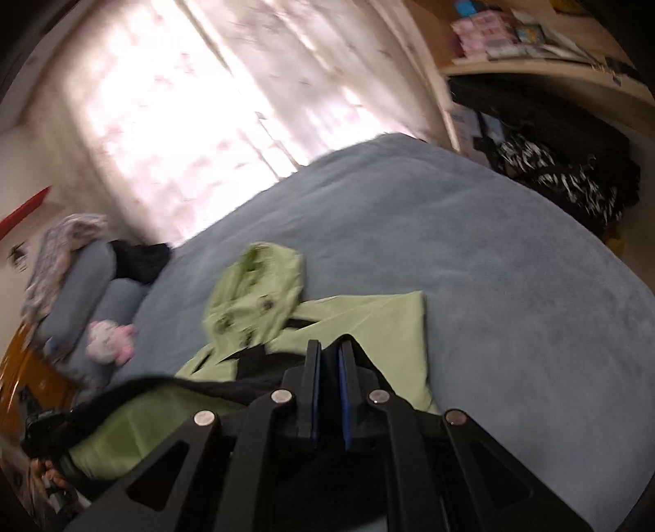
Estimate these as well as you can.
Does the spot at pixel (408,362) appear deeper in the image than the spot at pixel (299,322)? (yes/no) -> No.
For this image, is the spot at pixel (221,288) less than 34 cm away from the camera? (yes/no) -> No.
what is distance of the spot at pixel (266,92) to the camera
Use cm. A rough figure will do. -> Approximately 92 cm.
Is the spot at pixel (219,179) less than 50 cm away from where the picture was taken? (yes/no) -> No.
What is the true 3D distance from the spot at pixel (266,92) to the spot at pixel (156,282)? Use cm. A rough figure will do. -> Approximately 109 cm.
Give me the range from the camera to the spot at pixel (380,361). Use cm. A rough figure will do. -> Approximately 30 cm.
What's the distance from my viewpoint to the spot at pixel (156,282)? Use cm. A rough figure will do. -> Approximately 105 cm.
